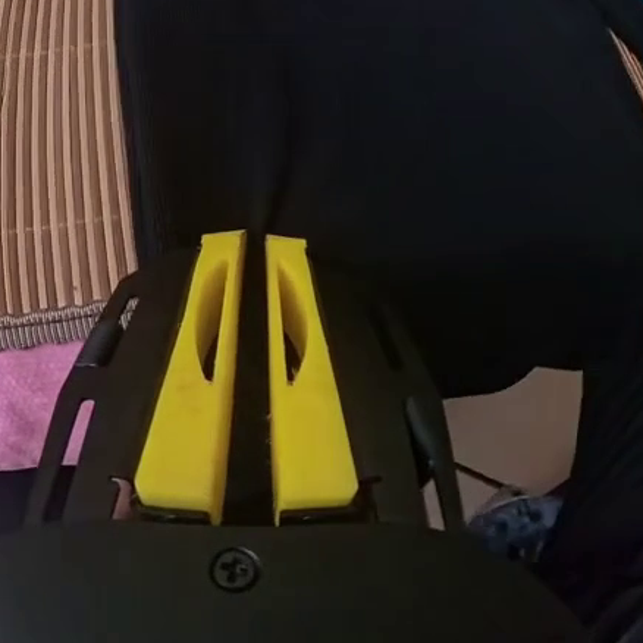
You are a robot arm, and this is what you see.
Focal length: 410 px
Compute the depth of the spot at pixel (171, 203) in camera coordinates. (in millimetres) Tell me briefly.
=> 206 millimeters, roughly.
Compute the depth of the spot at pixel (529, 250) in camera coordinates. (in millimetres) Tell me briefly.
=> 307 millimeters, roughly.
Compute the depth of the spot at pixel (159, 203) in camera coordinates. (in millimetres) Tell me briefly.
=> 205 millimeters, roughly.
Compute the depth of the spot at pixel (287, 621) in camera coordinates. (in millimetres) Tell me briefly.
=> 48 millimeters, roughly.
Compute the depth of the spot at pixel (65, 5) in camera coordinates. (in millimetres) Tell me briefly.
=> 191 millimeters, roughly.
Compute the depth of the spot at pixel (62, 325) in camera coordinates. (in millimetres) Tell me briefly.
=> 195 millimeters, roughly.
